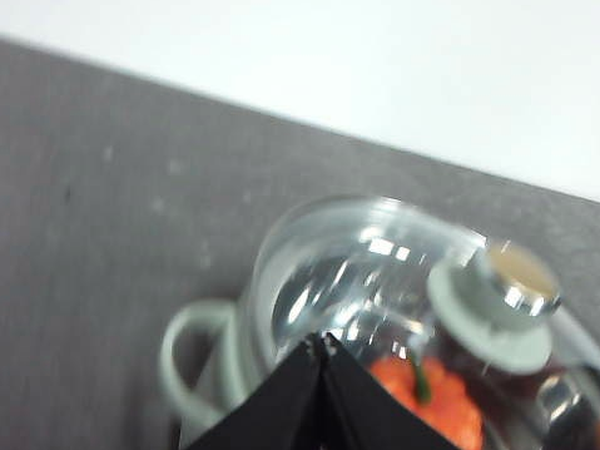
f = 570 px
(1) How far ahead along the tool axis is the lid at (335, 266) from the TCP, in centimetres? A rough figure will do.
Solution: Depth-wise, along the approach, the lid at (335, 266) lies in front of the fingers by 23 centimeters.
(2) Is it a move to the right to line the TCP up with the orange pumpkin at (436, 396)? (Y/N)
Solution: Y.
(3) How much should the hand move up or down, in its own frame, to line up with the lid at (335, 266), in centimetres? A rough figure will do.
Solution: The TCP, moving up or down in the tool frame to center on the lid at (335, 266), needs to go 8 centimeters down.
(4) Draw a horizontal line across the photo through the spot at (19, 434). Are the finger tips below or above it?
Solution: In the photo, the finger tips are above the spot at (19, 434).
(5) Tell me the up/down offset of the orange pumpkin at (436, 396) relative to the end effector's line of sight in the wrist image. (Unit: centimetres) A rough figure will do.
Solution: In the gripper's frame, the orange pumpkin at (436, 396) sits relative to its pointing line, up or down, at 13 centimeters down.
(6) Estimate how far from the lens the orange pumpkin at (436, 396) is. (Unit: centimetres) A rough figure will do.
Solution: From where the picture was taken, the orange pumpkin at (436, 396) is about 33 centimeters away.
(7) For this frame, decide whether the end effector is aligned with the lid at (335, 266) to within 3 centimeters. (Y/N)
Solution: N.
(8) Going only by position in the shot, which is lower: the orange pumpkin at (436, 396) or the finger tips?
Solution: The orange pumpkin at (436, 396) is lower in the shot.
